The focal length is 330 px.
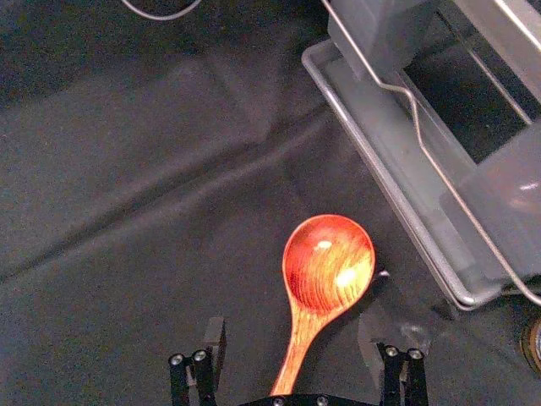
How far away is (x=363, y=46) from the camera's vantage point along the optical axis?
0.754 feet

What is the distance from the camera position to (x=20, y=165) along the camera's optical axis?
0.977ft

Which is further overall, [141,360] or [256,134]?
[256,134]

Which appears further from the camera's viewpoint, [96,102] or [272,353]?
[96,102]

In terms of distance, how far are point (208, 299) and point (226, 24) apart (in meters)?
0.263

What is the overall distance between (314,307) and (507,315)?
140 mm

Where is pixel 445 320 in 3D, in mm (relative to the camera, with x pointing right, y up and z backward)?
(127, -85, -240)

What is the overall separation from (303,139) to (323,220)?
0.081 m

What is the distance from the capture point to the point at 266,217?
0.269 m

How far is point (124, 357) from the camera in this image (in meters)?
0.248

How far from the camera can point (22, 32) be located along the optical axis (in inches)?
13.43

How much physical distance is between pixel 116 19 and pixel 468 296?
1.322ft

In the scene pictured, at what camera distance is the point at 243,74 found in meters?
0.313

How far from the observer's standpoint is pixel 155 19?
12.99 inches

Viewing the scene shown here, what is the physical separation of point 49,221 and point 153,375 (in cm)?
15.6

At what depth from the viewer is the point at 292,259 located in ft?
0.816

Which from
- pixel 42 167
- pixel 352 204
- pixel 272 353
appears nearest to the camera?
pixel 272 353

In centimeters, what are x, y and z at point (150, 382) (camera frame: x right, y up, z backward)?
(-8.7, -13.1, -24.2)

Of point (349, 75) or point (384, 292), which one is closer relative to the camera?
point (384, 292)

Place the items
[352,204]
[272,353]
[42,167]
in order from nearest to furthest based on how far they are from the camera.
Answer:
[272,353] → [352,204] → [42,167]

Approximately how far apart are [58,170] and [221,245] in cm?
16.5

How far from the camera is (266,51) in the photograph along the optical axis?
1.049ft

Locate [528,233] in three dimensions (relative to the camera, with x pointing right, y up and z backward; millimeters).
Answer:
(122, -14, -156)
